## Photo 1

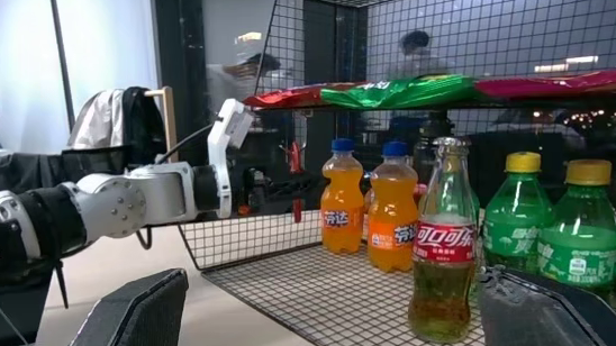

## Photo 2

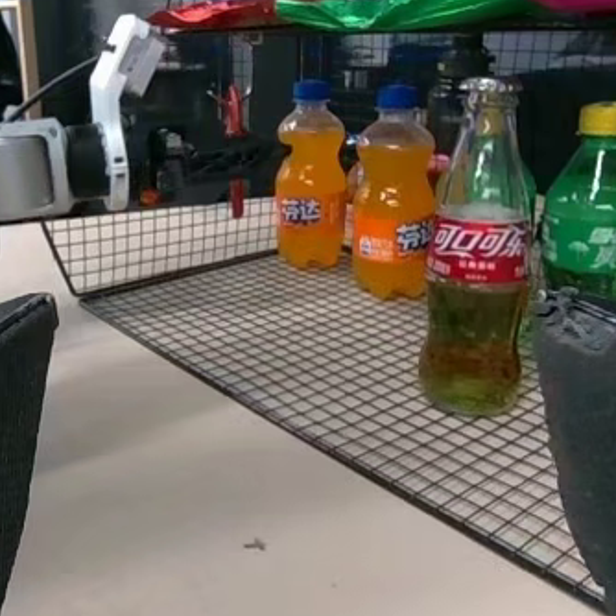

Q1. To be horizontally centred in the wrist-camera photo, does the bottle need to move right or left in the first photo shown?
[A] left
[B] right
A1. A

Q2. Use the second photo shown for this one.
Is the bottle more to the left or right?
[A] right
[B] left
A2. A

